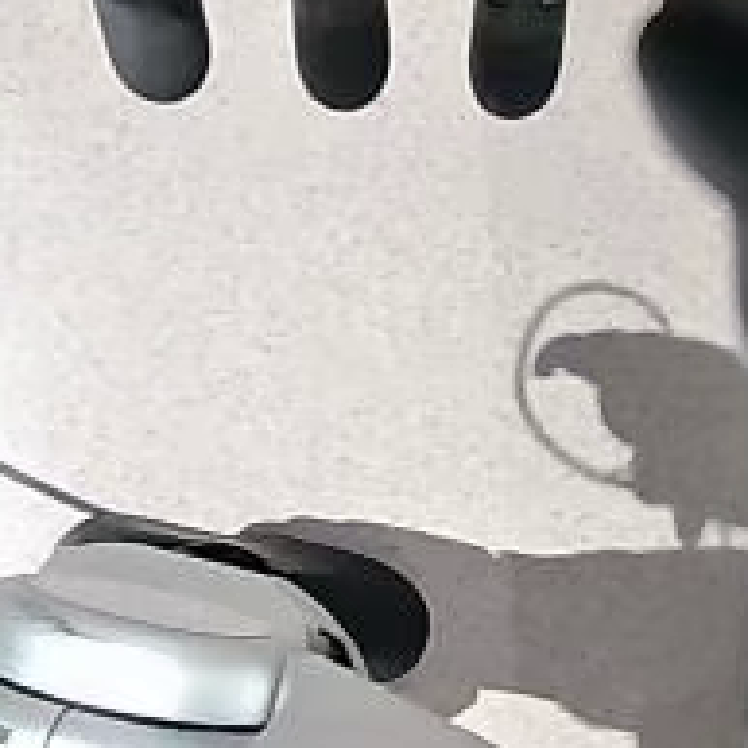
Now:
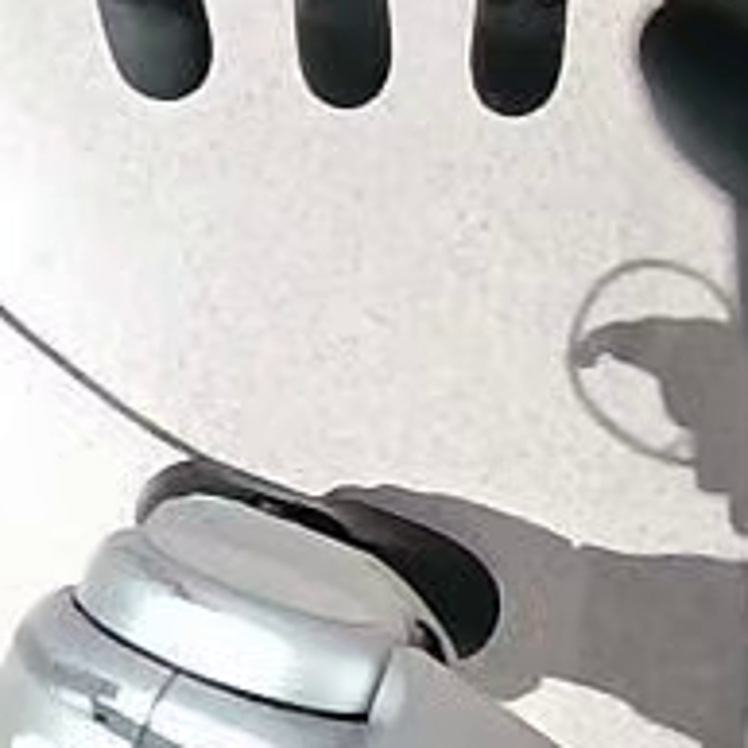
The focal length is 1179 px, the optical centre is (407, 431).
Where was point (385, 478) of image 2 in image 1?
[298, 509]
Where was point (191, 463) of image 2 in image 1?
[96, 519]
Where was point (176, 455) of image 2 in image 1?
[75, 512]
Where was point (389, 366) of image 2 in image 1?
[282, 394]
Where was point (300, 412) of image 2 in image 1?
[200, 453]
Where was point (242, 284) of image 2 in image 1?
[122, 335]
